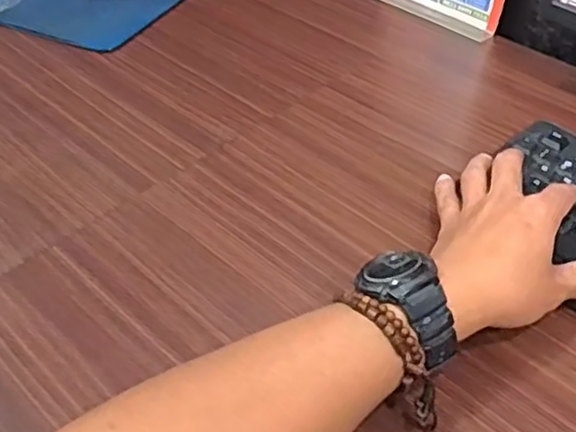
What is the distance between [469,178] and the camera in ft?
1.486

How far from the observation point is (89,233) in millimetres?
479

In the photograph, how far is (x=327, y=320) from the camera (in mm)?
346

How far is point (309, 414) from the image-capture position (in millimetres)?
320

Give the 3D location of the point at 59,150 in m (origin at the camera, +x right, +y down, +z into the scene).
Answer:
(-0.177, -0.053, 0.527)

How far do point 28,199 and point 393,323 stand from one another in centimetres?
29.2

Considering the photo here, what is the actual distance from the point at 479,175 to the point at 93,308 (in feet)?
0.881

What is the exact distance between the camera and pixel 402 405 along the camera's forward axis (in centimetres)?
38.6

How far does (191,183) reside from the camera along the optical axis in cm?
51.7

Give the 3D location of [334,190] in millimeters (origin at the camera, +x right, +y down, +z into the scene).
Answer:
(37, -21, 513)

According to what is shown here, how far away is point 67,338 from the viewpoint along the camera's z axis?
420 millimetres

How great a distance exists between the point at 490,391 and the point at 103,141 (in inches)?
13.63

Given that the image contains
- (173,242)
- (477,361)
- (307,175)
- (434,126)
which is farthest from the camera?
(434,126)

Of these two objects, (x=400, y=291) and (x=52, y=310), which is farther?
(x=52, y=310)

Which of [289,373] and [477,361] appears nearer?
[289,373]

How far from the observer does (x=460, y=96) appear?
0.622 m

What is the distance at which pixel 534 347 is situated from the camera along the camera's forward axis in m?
0.414

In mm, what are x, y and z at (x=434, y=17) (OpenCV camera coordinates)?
(173, -233, 747)

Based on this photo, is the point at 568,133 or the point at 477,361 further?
the point at 568,133

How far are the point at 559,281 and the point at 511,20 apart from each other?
410mm

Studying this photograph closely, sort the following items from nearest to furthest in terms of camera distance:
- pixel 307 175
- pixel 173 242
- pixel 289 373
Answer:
pixel 289 373
pixel 173 242
pixel 307 175

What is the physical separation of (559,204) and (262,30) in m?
0.382

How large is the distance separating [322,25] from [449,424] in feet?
1.547
